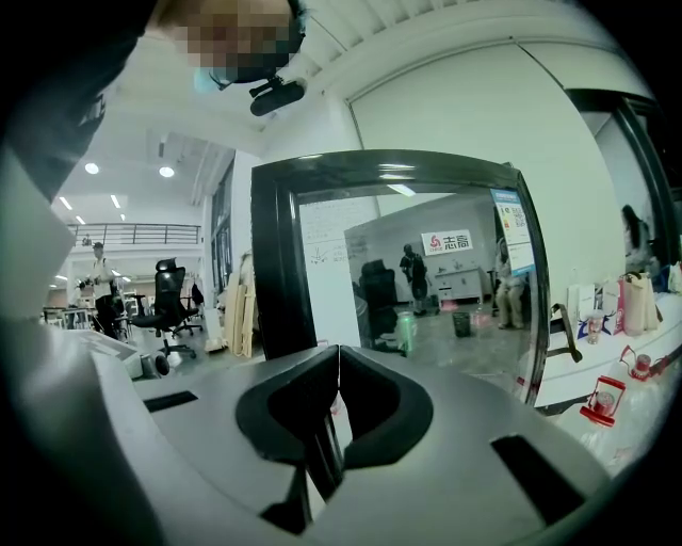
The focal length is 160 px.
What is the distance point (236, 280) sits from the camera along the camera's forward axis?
1844 millimetres

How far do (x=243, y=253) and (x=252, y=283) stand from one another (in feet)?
2.44

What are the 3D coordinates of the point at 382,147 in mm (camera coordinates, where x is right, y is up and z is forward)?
(302, 914, 1019)

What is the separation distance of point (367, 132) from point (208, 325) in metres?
2.90

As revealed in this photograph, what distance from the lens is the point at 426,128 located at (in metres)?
0.81

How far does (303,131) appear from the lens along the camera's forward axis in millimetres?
1296

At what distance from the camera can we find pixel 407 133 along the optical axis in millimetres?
892

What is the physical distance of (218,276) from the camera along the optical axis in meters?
4.27

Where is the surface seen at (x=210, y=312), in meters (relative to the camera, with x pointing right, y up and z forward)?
(-1.864, -0.620, 1.867)

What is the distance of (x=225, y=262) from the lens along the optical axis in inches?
148.64

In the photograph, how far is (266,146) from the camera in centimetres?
169.6

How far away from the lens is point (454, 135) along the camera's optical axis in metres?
0.72

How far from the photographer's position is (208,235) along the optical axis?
490.6 centimetres

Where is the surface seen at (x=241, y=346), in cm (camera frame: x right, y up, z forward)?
(-109.7, -83.9, 149.1)
